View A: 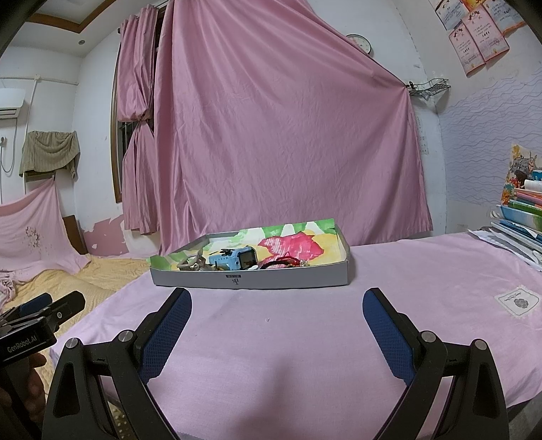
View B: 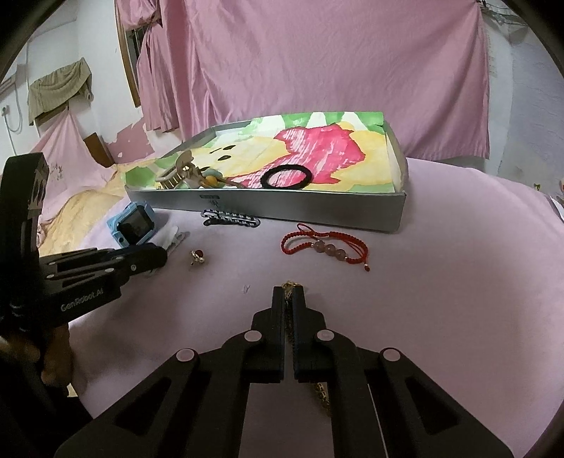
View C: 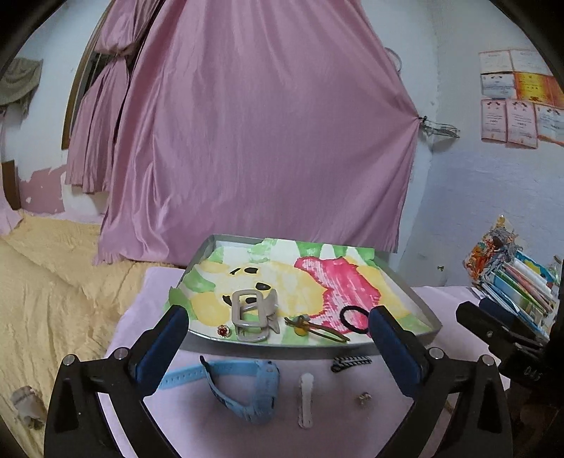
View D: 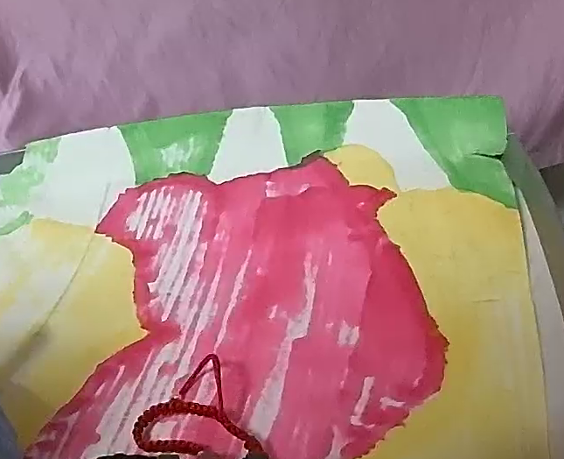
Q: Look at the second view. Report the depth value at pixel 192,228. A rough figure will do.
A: 202 millimetres.
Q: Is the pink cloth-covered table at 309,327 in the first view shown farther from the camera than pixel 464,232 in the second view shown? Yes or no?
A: Yes.
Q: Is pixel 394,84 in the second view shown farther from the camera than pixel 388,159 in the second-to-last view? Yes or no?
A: No.
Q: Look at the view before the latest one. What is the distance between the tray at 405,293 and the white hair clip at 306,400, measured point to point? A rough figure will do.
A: 266 millimetres.
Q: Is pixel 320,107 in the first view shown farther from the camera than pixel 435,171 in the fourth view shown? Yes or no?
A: Yes.
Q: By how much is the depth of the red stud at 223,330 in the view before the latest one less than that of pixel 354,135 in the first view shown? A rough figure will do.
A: 843 millimetres.
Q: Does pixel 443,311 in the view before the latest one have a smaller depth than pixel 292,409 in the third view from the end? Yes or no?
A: No.
